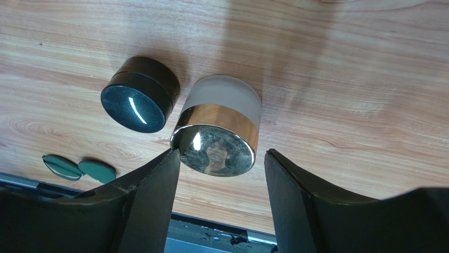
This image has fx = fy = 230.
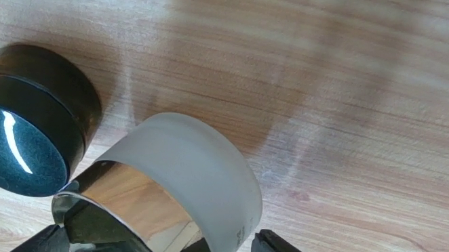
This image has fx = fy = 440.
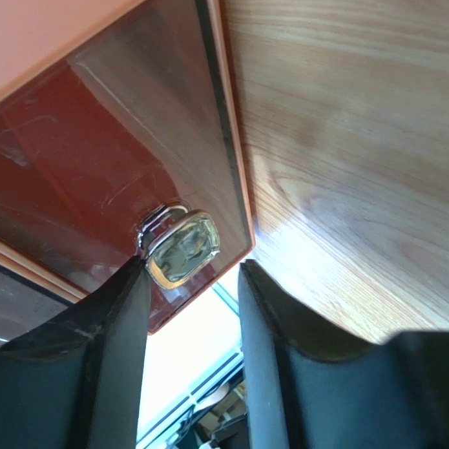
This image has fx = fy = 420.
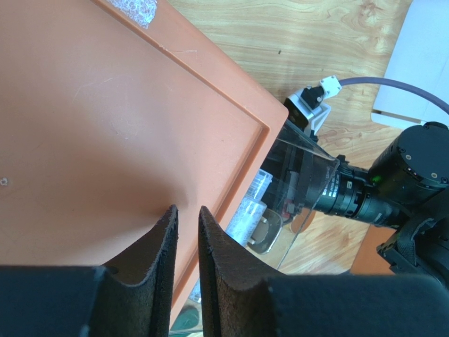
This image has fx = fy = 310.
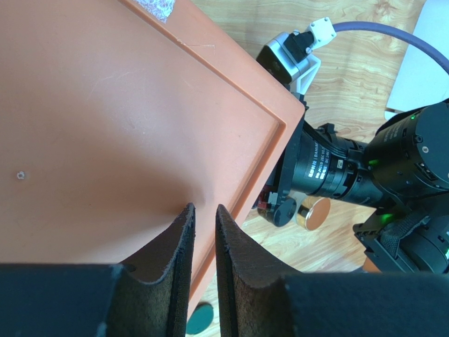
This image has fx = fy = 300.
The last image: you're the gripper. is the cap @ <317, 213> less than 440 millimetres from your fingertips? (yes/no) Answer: Yes.
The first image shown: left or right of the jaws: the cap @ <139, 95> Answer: Left.
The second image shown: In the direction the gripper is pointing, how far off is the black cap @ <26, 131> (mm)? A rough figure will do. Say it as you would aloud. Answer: Sixteen millimetres.
